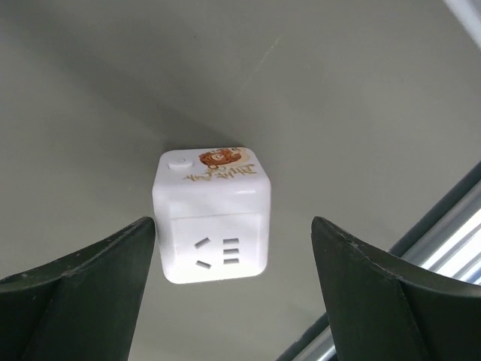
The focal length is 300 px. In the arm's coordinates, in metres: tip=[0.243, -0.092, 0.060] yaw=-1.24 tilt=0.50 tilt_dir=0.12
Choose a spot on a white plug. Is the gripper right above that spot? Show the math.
White plug: pixel (211, 193)
Going straight down, the gripper lands at: (233, 222)
Error right in the picture: about -0.011 m
Error up in the picture: about 0.020 m
Picture right, in the arm's axes = (cos(yaw), sin(yaw)) = (cos(-1.24), sin(-1.24)) = (0.325, -0.946)
Picture up, in the arm's axes = (-sin(yaw), cos(yaw)) = (0.946, 0.325)
Move = error right * picture right + error up * picture up = -0.011 * (0.325, -0.946) + 0.020 * (0.946, 0.325) = (0.015, 0.017) m
Goal = tip + move = (0.243, -0.092) + (0.015, 0.017) = (0.258, -0.075) m
Length of the move = sqrt(0.015^2 + 0.017^2) = 0.023 m
Lined up (within 0.02 m)? 0.023 >= 0.02, so no
